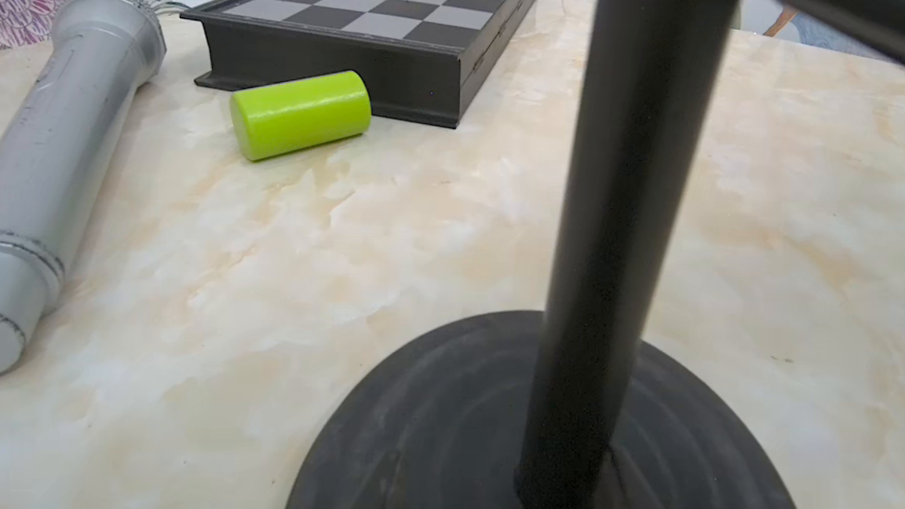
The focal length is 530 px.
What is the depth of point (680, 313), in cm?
18.3
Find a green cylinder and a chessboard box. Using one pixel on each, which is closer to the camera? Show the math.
Green cylinder: at (311, 111), depth ~ 24.0 cm
Chessboard box: at (368, 12), depth ~ 31.4 cm
Comparison: 24.0 < 31.4
Answer: green cylinder
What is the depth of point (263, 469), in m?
0.13
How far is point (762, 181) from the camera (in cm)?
26.3
